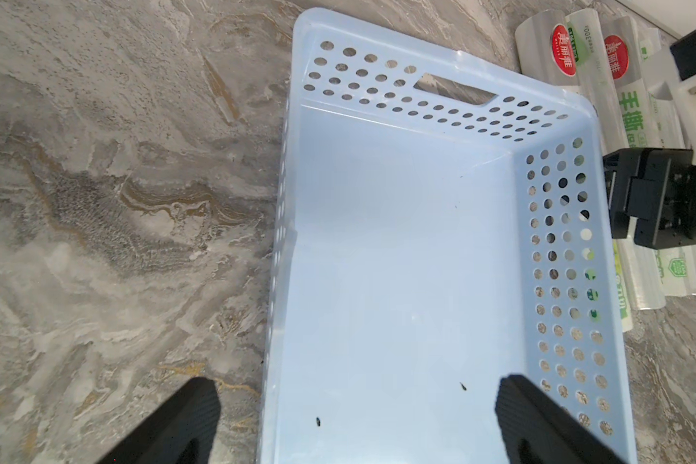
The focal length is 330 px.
Query: I need the distance between the fingertips and the light-blue basket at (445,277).
A: 0.401 m
B: 0.200 m
Result: B
